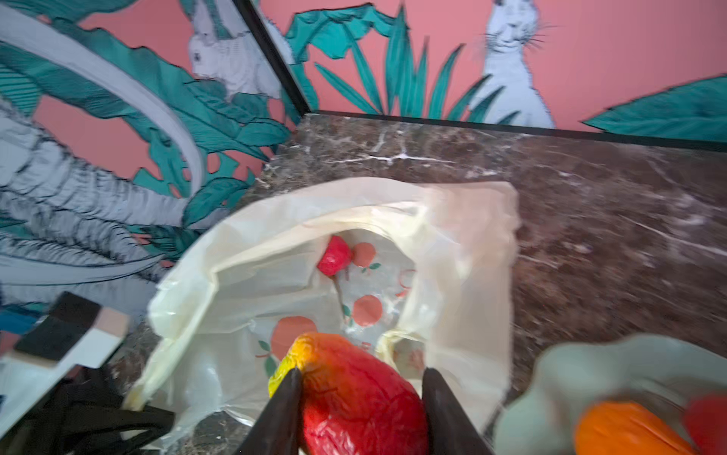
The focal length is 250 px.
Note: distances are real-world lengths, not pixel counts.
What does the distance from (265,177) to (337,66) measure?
0.977ft

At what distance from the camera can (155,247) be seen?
1.880ft

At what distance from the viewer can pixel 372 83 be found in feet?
1.851

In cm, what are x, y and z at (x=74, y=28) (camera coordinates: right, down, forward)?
(-45.1, -30.3, 40.3)

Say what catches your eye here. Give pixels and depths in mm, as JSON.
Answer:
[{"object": "small red fruit", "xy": [334, 255], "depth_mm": 392}, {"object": "red-yellow oval fruit", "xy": [354, 401], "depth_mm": 76}]

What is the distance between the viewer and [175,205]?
58.1 centimetres

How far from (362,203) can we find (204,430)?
394 millimetres

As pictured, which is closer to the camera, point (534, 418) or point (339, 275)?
point (534, 418)

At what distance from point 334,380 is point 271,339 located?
0.260 m

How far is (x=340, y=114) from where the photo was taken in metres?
0.695

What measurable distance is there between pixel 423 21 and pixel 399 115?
19.1 centimetres

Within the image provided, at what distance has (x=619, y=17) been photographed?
0.292 metres

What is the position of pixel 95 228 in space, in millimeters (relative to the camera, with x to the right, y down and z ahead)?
(-509, -9, 488)

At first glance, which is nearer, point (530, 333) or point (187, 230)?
point (530, 333)

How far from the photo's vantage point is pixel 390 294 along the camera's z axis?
370 mm

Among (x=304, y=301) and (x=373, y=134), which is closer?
(x=304, y=301)

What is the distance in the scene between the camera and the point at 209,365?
256 millimetres

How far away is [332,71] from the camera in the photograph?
0.601 meters
